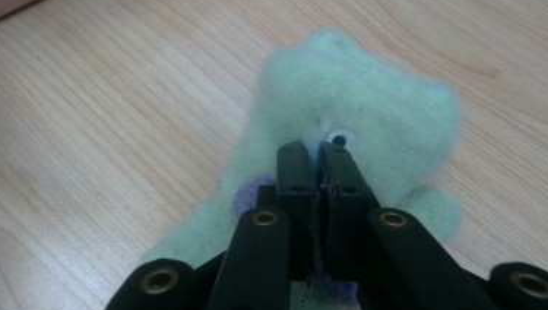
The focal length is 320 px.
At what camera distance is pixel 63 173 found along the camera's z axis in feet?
0.445

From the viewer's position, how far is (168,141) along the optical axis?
0.475 feet

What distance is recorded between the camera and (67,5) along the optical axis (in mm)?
171

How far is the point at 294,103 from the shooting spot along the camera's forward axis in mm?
91

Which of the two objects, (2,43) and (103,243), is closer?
(103,243)

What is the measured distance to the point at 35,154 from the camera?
0.453 feet

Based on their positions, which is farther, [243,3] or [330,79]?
[243,3]

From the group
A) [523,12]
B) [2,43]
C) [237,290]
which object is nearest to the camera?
[237,290]

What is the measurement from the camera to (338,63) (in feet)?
0.305

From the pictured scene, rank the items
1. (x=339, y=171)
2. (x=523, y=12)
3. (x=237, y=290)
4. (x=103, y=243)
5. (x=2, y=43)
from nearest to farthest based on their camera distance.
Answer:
(x=237, y=290) → (x=339, y=171) → (x=103, y=243) → (x=2, y=43) → (x=523, y=12)

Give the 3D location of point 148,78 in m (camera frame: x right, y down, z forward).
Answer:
(-0.062, -0.038, 0.157)

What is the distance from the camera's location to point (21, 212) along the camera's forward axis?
0.128 metres

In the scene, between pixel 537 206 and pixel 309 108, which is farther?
pixel 537 206

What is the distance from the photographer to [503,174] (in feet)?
0.491

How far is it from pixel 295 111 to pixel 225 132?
64mm

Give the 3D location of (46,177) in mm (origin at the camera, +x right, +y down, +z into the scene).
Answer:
(-96, 10, 134)

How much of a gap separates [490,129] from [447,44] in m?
0.056

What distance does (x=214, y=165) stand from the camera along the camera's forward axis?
0.142 m

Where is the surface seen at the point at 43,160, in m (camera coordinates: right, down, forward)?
(-0.099, 0.002, 0.137)

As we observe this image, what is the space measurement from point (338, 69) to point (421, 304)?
0.065m

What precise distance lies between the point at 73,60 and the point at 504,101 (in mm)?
224

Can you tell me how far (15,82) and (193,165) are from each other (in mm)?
96

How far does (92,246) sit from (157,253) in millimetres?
27
